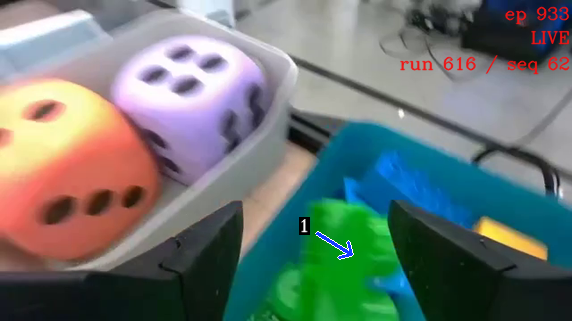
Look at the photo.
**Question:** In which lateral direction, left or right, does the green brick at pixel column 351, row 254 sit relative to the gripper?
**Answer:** right

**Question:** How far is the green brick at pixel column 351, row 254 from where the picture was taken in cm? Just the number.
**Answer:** 13.1

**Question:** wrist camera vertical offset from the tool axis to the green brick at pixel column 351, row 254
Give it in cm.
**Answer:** 2.9 down

